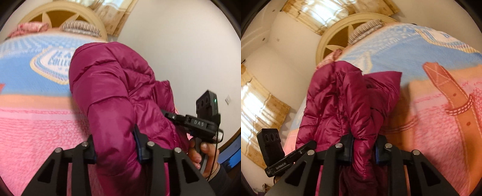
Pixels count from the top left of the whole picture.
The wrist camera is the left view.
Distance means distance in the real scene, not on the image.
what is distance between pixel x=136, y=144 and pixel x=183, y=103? 127.3 cm.
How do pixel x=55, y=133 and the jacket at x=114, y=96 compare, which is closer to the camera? The jacket at x=114, y=96.
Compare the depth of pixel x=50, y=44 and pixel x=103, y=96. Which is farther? Pixel x=50, y=44.
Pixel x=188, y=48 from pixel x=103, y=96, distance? 139.3 cm.
